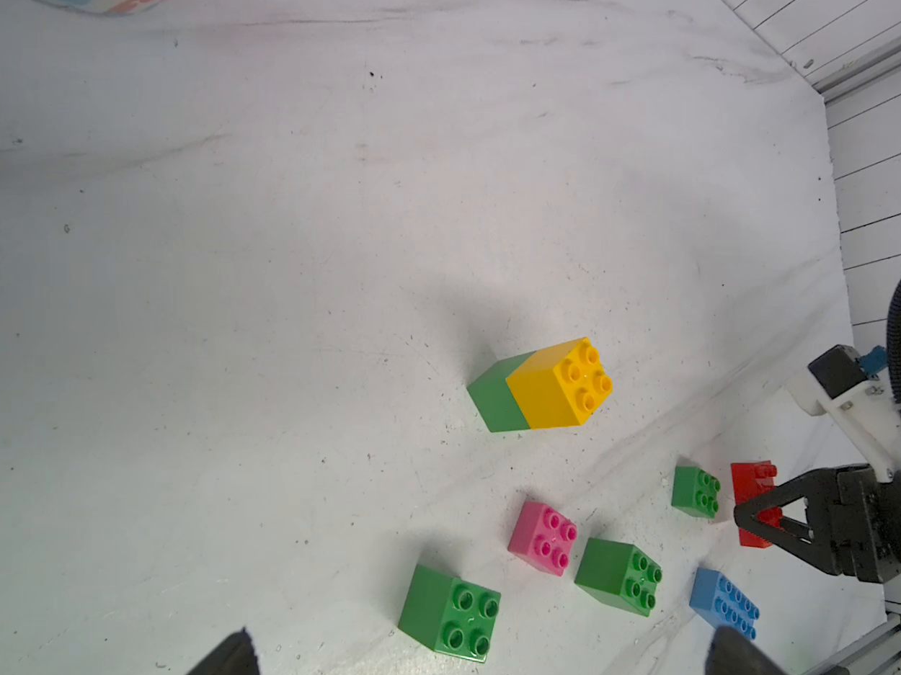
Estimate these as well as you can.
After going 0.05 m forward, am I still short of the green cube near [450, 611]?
Yes.

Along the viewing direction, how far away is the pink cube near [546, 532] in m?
0.295

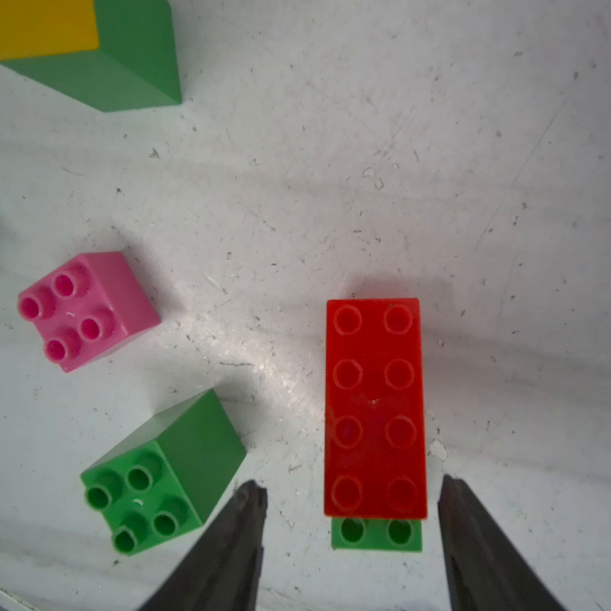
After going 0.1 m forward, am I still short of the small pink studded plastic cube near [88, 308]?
No.

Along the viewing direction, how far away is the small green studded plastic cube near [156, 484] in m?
0.109

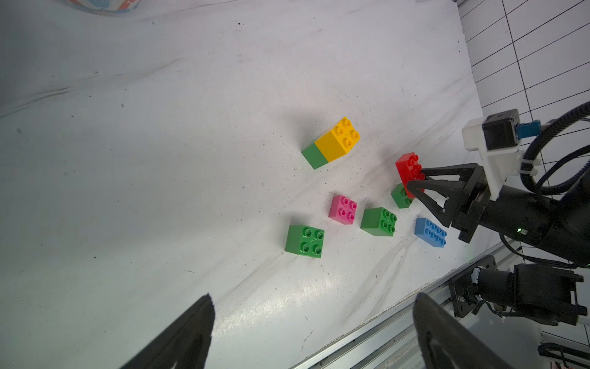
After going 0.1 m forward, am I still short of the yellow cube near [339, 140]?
Yes.

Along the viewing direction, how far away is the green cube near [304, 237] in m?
0.237

